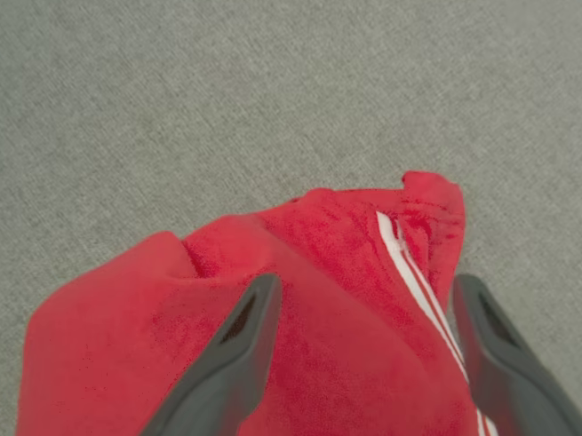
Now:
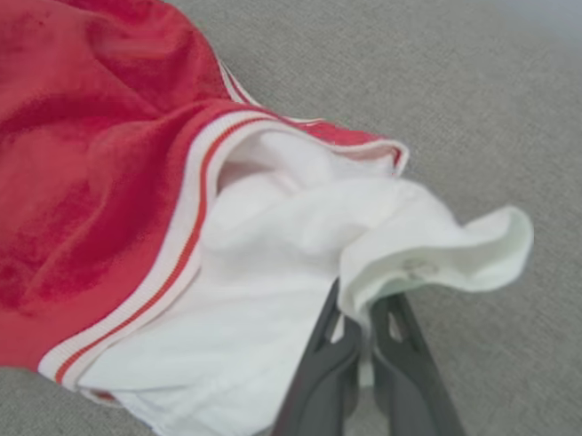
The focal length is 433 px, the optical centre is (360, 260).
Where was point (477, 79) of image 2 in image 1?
[579, 110]
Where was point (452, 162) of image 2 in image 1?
[538, 206]
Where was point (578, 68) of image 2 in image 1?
out of view
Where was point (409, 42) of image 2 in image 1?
[519, 42]
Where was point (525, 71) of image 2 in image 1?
out of view
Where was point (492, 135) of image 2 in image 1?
[581, 183]
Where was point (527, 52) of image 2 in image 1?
out of view
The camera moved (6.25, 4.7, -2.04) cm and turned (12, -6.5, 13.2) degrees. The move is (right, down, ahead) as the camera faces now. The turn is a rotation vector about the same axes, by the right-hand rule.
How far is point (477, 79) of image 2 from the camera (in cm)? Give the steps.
Match in image 1: (579, 110)
Lens distortion: small
Corrected for the turn = (579, 110) rotated by (-12, 6.5, -13.2) degrees = (597, 149)
Disparity in x = 597 - 477 = 120 px
Pixels from centre = 597 - 360 = 237 px
Depth = (focal length * move right - pixels from centre * move ahead) / disparity = (433 * 6.25 - 237 * (-2.04)) / 120 = (2706.25 - (-483.48)) / 120 = 3189.73 / 120 = 26.6 cm
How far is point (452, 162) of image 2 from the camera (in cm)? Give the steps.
Match in image 1: (538, 206)
Lens distortion: small
Corrected for the turn = (538, 206) rotated by (-12, 6.5, -13.2) degrees = (588, 249)
Disparity in x = 588 - 452 = 136 px
Pixels from centre = 588 - 360 = 228 px
Depth = (focal length * move right - pixels from centre * move ahead) / disparity = (433 * 6.25 - 228 * (-2.04)) / 136 = (2706.25 - (-465.12)) / 136 = 3171.37 / 136 = 23.3 cm
